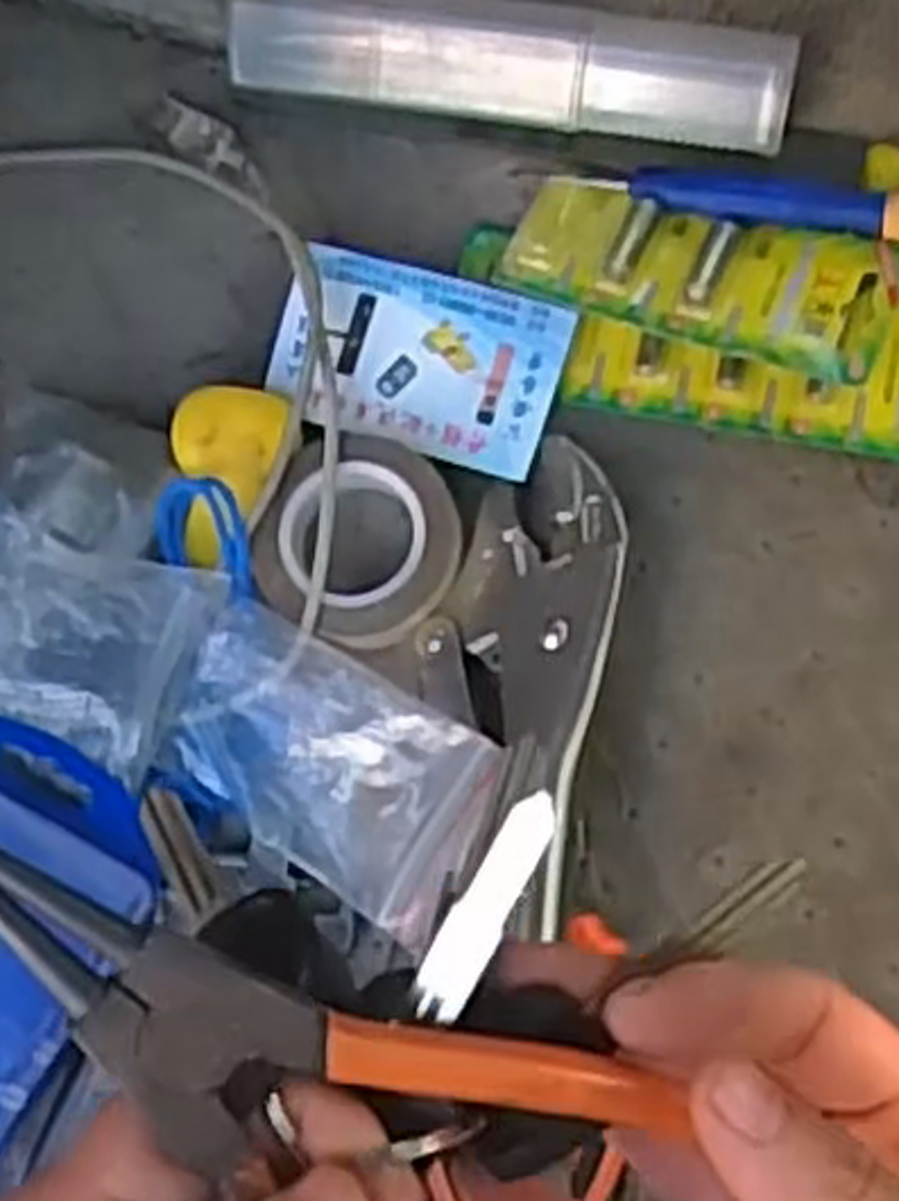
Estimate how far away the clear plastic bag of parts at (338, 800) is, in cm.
44.9
